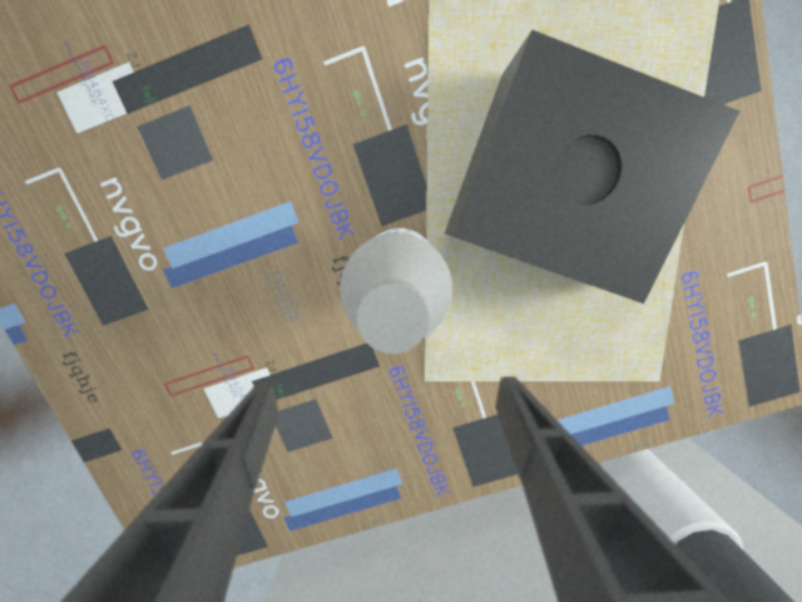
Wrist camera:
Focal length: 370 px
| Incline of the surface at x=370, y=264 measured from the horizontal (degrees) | 65 |
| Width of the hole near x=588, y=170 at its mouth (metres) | 0.048 |
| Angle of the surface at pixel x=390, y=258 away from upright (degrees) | 25 |
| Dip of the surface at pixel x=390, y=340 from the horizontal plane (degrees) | 0 |
